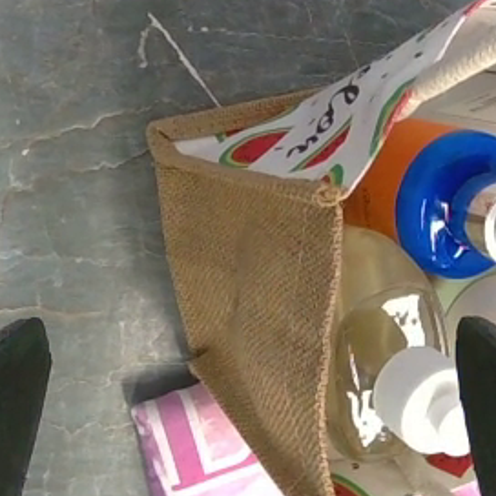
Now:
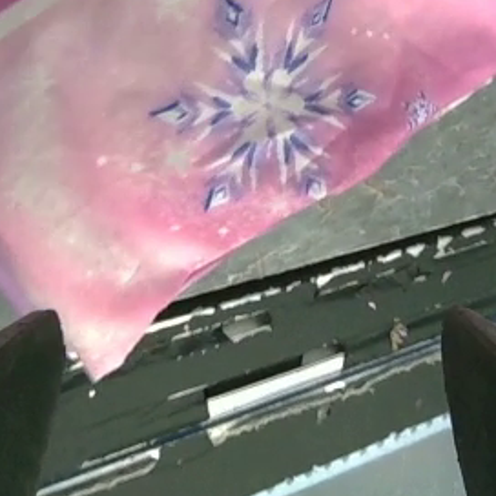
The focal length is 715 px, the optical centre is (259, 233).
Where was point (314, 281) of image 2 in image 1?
out of view
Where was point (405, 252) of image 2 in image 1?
out of view
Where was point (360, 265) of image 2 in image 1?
out of view
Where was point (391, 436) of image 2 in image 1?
out of view
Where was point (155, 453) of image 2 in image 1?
out of view
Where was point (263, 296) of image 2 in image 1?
out of view
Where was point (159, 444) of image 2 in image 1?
out of view
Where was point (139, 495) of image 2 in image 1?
out of view
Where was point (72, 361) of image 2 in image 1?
out of view
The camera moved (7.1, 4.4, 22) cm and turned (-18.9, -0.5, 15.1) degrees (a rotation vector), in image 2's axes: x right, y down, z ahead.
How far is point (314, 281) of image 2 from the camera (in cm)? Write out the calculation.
Same point in image 1: out of view, so can't triangulate
Estimated depth ~ 30.9 cm
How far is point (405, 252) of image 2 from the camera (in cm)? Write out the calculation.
Same point in image 1: out of view, so can't triangulate
Estimated depth ~ 32.7 cm
